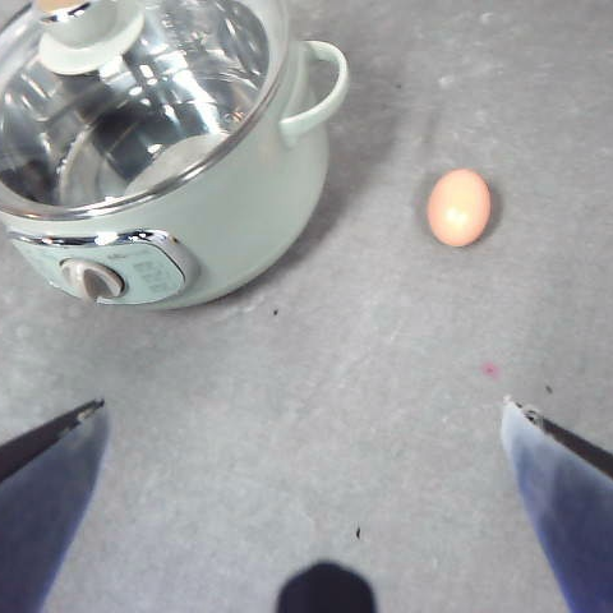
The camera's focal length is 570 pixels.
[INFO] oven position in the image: Can't see any oven
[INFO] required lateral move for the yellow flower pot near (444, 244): Not visible
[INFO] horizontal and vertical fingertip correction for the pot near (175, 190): Left: 3.2 inches; up: 0.6 inches
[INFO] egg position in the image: (459, 207)
